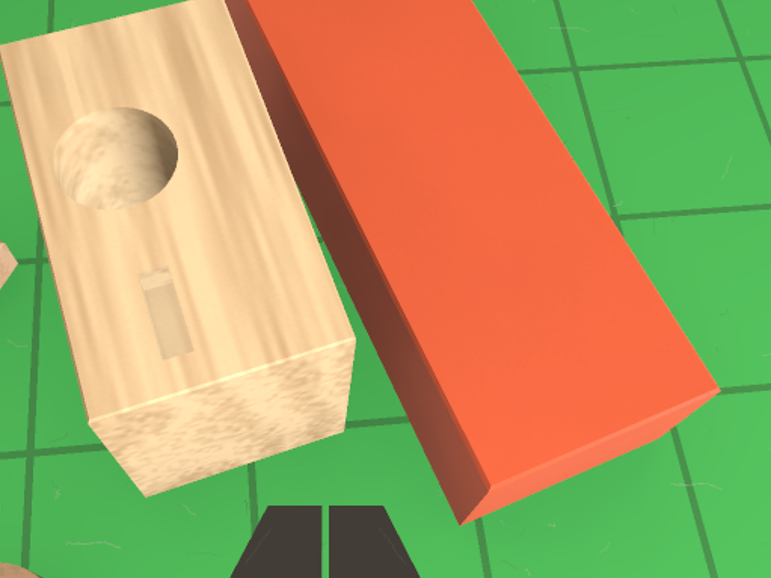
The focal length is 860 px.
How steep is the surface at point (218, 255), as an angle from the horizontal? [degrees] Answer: 0
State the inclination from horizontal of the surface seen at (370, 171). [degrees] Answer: 0
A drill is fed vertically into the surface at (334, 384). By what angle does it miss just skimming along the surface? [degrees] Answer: 0
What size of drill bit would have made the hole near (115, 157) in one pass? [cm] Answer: 3
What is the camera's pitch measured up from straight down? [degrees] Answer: 27
